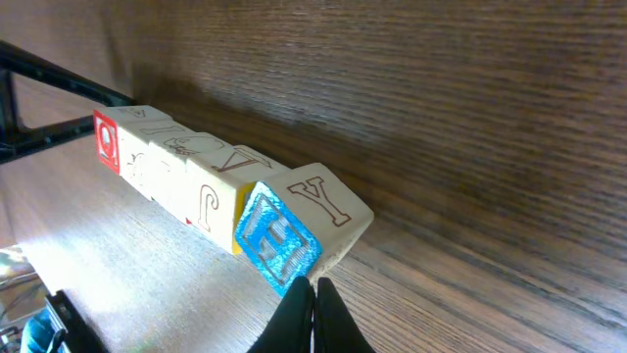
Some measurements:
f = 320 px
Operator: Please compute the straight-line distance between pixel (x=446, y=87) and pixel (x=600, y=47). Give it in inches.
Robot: roughly 1.3 inches
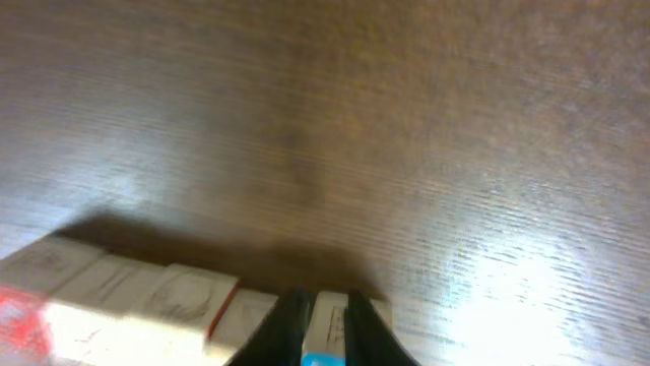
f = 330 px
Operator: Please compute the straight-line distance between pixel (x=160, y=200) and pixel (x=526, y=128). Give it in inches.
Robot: roughly 5.2 inches
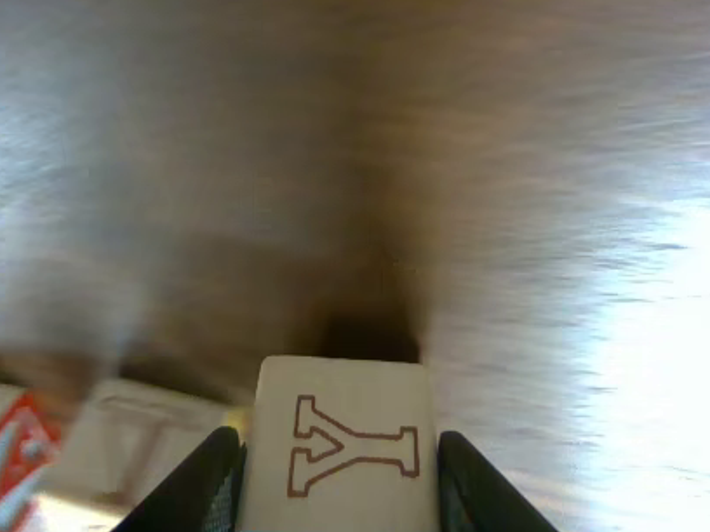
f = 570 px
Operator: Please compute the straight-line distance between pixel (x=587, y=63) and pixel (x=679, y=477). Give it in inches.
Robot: roughly 3.4 inches
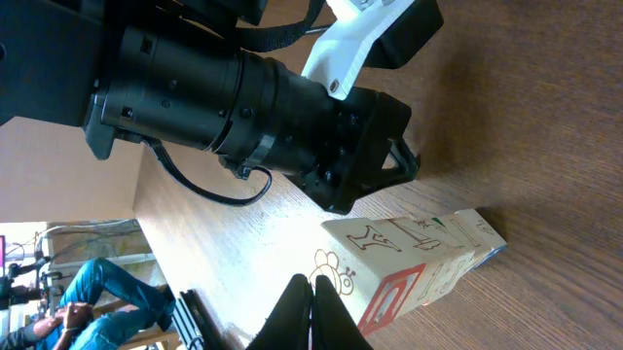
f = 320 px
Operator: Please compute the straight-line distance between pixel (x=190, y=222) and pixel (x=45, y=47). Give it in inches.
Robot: roughly 18.0 inches
